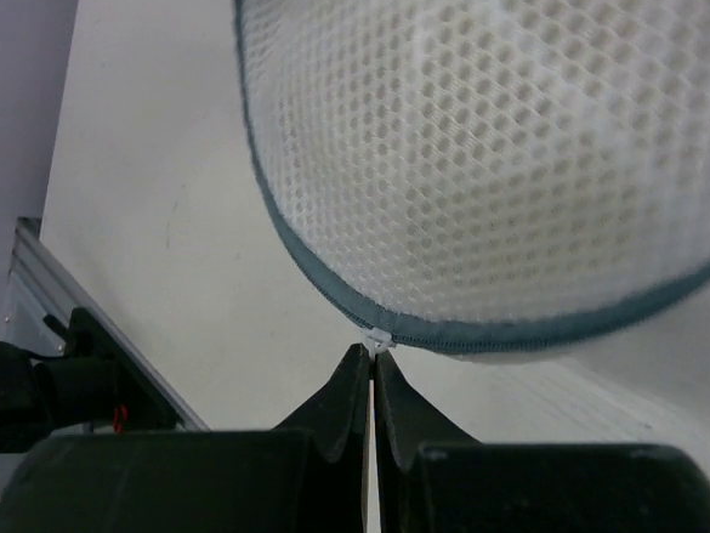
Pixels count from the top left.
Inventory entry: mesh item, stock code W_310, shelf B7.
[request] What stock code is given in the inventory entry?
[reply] W_310
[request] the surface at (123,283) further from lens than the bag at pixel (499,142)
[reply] Yes.
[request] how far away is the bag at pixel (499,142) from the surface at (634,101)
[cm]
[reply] Roughly 2.5 centimeters.
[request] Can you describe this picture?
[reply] A black two-fingered gripper is at the white zipper pull of a white mesh pouch with grey-blue edging, above a pale surface, with a black device and a metal rail at the left.
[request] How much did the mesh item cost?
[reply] The photo can't show what it cost.
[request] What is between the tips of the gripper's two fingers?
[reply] The zipper's small white pull
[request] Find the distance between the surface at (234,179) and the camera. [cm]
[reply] Roughly 37.6 centimeters.
